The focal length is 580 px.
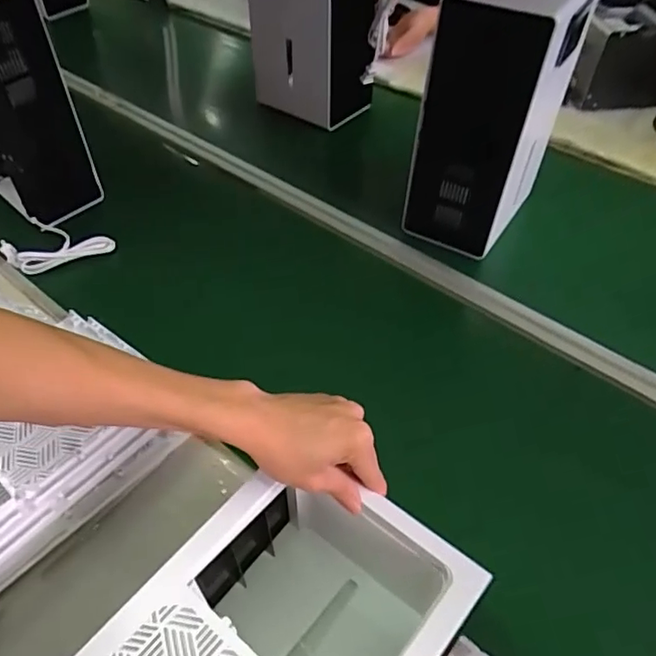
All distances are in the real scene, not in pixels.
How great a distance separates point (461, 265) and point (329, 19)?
58.7cm

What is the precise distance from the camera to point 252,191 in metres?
1.052

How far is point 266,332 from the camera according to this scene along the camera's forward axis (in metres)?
1.124

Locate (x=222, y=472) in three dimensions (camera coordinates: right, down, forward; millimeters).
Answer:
(-123, 169, 665)

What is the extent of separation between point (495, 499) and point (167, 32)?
5.173 ft

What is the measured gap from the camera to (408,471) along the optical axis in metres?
1.063

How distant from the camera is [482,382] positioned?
991 mm

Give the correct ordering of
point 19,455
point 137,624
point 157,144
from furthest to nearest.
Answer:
1. point 157,144
2. point 19,455
3. point 137,624

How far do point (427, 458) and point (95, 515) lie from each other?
0.629 metres

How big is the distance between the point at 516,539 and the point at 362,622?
1.707 feet

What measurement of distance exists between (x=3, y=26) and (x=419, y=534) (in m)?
0.870

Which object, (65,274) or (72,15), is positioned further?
(72,15)

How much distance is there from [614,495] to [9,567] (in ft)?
2.842

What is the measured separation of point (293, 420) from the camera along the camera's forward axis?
43.9cm

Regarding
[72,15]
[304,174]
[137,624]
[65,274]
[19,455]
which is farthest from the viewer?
[72,15]

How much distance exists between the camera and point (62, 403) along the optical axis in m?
0.387

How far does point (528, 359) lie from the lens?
0.943 metres

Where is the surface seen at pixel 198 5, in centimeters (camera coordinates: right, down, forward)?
(-36.0, -88.6, 163.9)

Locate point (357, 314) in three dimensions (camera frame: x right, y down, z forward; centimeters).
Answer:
(5.3, -2.3, 106.3)

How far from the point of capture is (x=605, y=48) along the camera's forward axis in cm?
117.5

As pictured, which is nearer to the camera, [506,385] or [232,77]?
[506,385]

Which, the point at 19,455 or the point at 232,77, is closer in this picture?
the point at 19,455

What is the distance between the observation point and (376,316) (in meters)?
1.048
